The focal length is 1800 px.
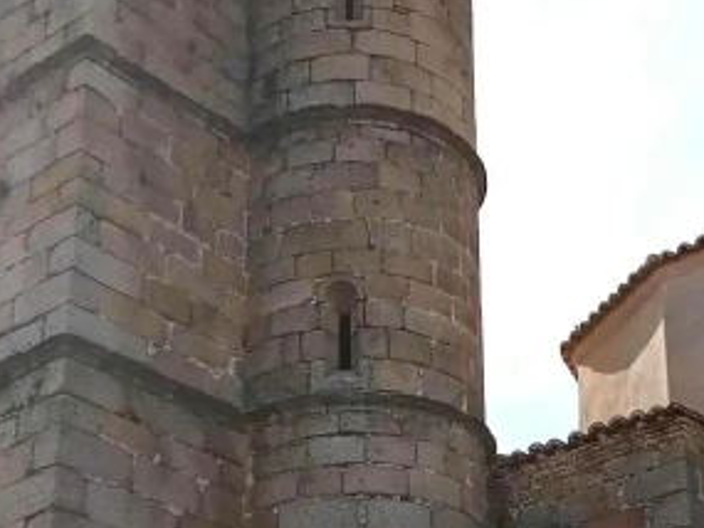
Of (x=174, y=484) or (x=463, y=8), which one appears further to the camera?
(x=463, y=8)

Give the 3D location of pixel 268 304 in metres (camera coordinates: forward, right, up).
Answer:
(11.16, -0.51, -0.25)

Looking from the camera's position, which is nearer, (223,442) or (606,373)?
(223,442)

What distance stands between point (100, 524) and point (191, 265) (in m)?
1.93

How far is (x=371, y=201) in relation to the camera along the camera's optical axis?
11.4 m

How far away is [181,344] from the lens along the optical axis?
10628 millimetres

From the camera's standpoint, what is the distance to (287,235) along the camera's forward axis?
11.3 meters

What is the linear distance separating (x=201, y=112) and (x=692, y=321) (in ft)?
12.2

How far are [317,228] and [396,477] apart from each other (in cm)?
172

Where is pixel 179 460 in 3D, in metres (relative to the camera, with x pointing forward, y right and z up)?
(10.29, -0.97, -1.10)

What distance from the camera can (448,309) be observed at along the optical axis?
11333 millimetres

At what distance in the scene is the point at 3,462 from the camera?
32.2 ft

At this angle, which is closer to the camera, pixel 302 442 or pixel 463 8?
pixel 302 442

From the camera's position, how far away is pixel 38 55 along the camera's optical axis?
11.2 metres

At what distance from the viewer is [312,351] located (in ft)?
35.8

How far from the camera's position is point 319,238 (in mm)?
11261

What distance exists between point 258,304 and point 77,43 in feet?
6.34

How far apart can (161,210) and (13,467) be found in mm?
1923

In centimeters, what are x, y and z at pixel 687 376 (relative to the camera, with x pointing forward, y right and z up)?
(1227, 231, -78)

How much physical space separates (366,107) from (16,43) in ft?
7.38

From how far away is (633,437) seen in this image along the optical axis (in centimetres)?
1063
